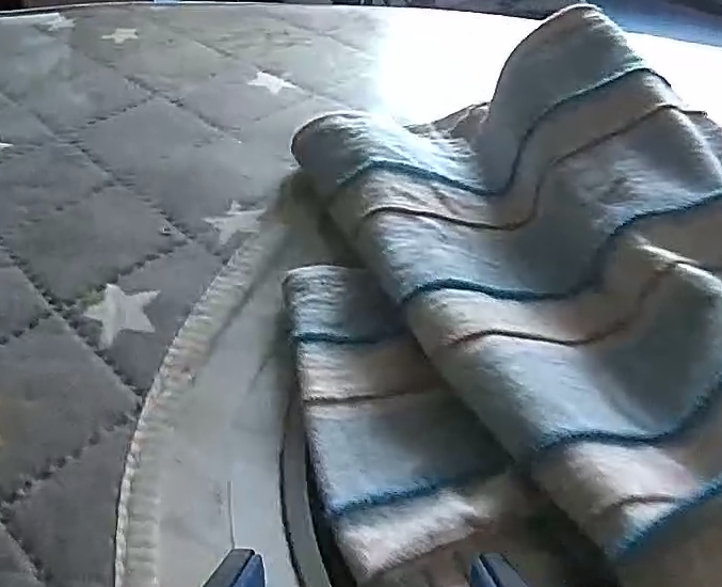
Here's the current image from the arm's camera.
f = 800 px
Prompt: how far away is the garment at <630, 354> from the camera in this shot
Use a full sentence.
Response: The range from the camera to the garment at <630, 354> is 21.2 cm.

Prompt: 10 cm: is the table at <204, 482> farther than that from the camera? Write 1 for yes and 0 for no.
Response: 1

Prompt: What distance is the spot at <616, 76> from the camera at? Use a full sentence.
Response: The spot at <616, 76> is at a depth of 27.0 cm.

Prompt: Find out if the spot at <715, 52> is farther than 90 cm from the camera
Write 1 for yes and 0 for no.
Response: 0

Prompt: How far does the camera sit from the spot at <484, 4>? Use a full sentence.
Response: The depth of the spot at <484, 4> is 132.1 cm.

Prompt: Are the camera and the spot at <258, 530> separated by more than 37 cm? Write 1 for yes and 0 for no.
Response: 0

